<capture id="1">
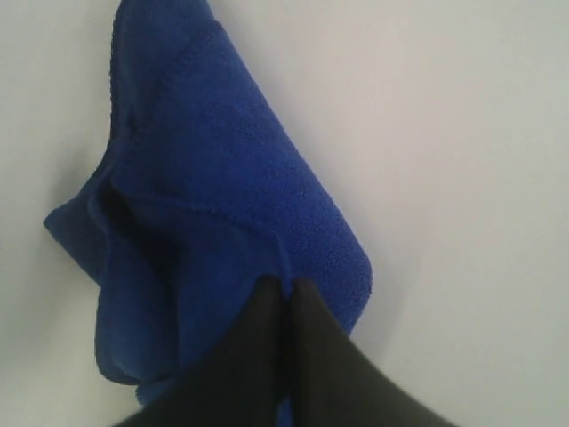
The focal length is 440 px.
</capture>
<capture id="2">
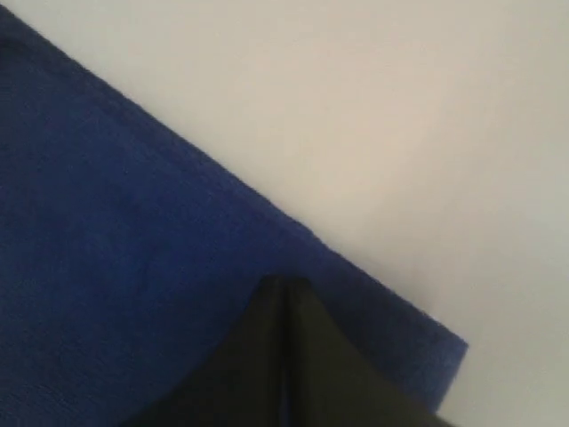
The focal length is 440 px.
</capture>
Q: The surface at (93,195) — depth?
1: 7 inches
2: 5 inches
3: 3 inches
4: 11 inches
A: 2
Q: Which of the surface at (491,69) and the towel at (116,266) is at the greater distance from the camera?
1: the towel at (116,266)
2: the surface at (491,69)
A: 2
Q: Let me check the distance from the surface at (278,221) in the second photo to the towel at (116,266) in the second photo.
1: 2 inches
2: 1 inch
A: 1
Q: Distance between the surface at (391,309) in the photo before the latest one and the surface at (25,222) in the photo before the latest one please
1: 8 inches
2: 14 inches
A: 1
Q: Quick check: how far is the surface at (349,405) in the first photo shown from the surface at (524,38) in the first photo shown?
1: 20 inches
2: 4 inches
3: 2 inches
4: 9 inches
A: 4
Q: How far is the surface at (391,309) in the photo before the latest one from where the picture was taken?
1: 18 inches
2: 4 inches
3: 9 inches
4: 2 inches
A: 3
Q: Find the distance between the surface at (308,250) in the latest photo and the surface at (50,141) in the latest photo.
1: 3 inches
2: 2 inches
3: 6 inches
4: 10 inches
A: 1
